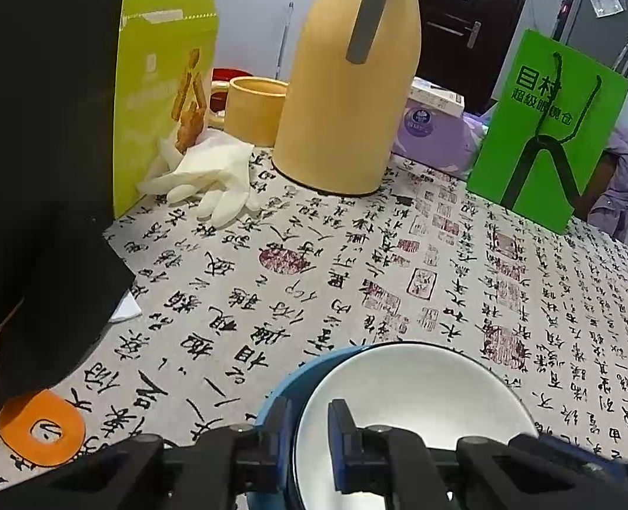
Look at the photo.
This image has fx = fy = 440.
Q: Does the flask at <348, 68> sit beyond the 300 millimeters mark from the camera? Return a boolean.
A: True
Q: From the camera, how far is the spot at pixel <454, 426>? Answer in a sentence.
A: The spot at pixel <454, 426> lies at roughly 186 millimeters from the camera.
Q: Which sits closer to the camera, the spot at pixel <68, 449> or the spot at pixel <57, 275>, in this frame? Answer in a sentence.
A: Weighing the spot at pixel <68, 449> against the spot at pixel <57, 275> for camera distance, the nearer is the spot at pixel <68, 449>.
